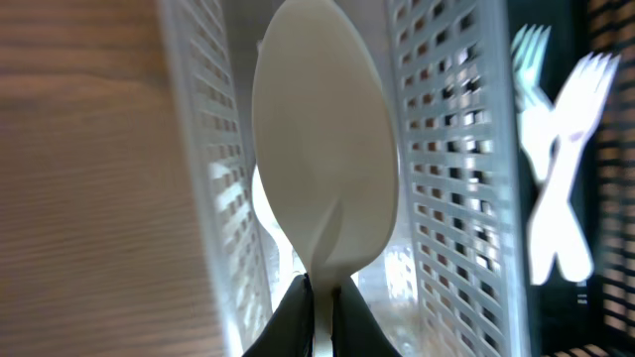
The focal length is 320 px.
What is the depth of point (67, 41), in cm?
18.5
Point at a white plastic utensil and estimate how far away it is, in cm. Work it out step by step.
Pixel: (557, 236)
Opposite edges: (558, 262), (584, 58)
Size in the image = sqrt((584 - 558)^2 + (262 - 58)^2) = 206 px
Physical size: about 14.2 cm
Depth = focal length * physical size / size in the image = 320 * 14.2 / 206 = 22.1 cm
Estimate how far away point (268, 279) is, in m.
0.214
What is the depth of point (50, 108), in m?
0.188
